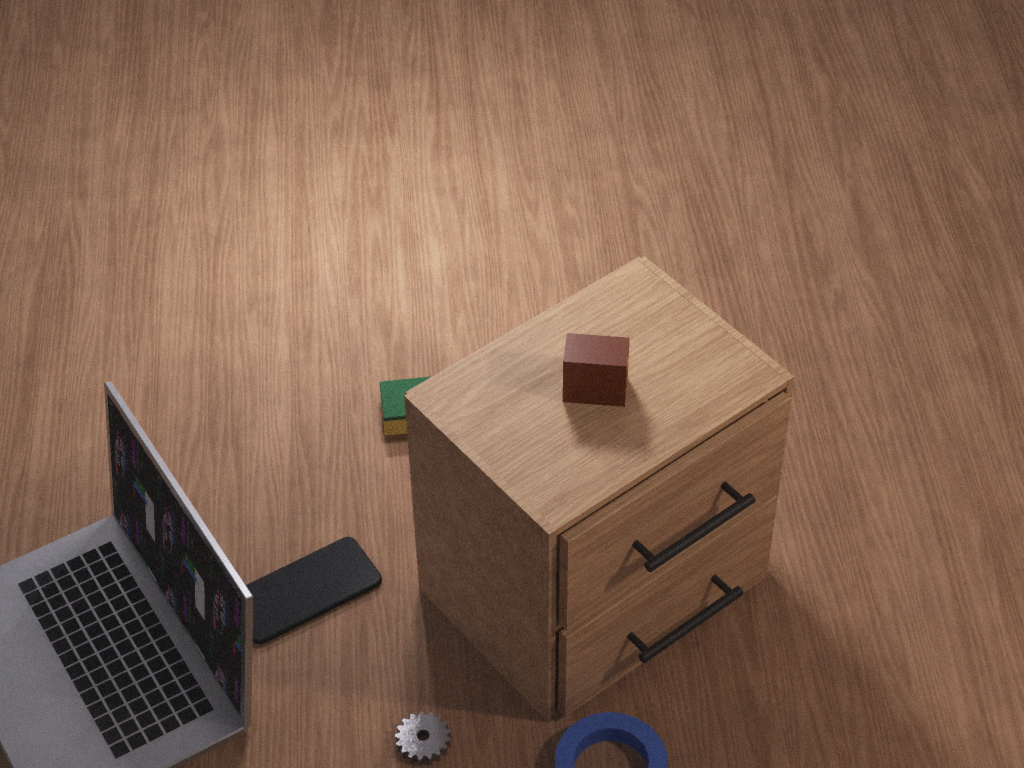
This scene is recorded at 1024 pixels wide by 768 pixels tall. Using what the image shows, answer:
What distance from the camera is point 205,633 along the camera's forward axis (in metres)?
2.011

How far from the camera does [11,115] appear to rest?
8.850 ft

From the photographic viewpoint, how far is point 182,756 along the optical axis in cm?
197.4

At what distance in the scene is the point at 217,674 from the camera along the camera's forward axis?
2.020 meters

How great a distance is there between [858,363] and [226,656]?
0.866m

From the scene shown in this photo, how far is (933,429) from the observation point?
89.80 inches

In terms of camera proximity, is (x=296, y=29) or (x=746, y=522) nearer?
(x=746, y=522)

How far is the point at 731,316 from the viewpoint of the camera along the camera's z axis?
241.3 centimetres

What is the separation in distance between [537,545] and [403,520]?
0.410m

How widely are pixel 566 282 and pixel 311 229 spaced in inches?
13.70

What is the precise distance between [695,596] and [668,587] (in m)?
0.065

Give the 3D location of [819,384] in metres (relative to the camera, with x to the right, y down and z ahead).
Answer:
(0.371, 0.001, 2.332)

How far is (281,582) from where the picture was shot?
212.8 cm

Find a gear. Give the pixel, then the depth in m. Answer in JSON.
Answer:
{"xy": [428, 746], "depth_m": 1.978}

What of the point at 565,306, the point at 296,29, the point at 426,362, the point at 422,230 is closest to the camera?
the point at 565,306

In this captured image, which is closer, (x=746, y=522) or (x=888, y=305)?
(x=746, y=522)

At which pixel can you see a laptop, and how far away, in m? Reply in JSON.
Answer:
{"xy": [125, 629], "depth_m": 2.083}

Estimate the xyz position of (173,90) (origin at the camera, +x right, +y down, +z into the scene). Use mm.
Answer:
(-479, -415, 2731)

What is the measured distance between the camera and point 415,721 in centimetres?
199.9
